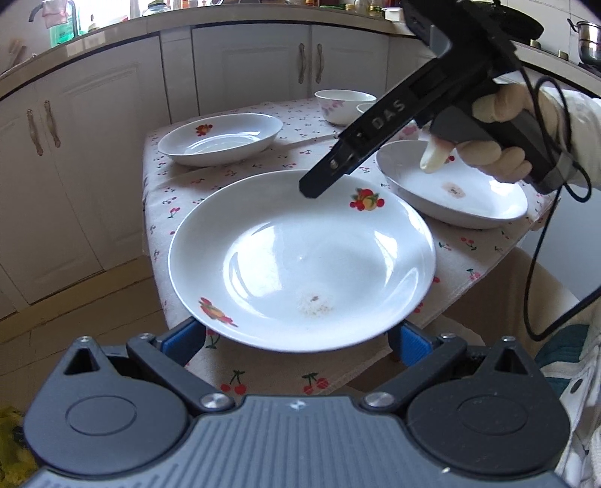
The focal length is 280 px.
depth to the spot at <319, 57>: 772mm
the spot at <136, 128> camera depth: 629mm
measured depth of the spot at <152, 356>: 78mm
nearer of the spot at <258, 117> and the spot at <206, 244>: the spot at <206, 244>
the spot at <202, 388> observed depth: 65mm
the spot at <297, 363> depth from viewpoint: 148mm
3D dist the spot at <152, 356> to the spot at <258, 117>: 418mm
